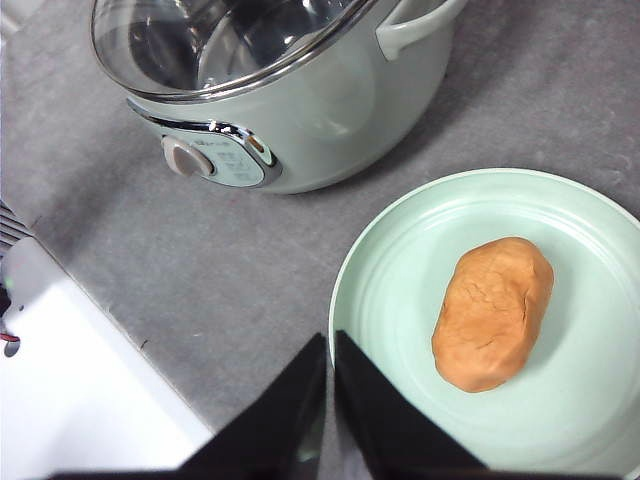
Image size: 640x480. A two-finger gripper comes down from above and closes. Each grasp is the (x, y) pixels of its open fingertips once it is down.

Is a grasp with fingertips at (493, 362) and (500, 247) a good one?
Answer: No

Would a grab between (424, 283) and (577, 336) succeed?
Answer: Yes

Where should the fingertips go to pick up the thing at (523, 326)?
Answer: [[431, 296], [559, 340]]

